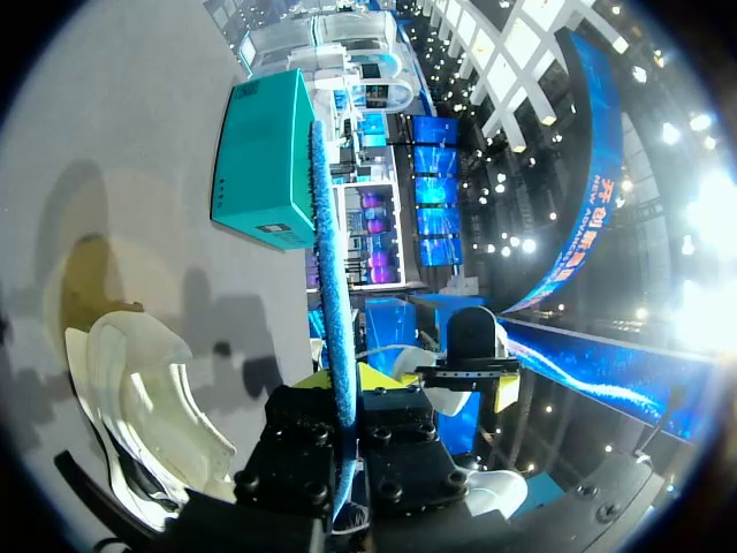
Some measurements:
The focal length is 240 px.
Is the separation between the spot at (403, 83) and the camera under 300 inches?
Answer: Yes
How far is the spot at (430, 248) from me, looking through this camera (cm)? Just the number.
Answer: 670.1
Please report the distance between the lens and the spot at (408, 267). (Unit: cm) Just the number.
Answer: 672.2
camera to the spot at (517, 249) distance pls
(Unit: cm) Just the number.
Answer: 483.4
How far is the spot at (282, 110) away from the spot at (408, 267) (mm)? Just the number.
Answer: 6563
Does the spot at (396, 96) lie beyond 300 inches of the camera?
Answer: No
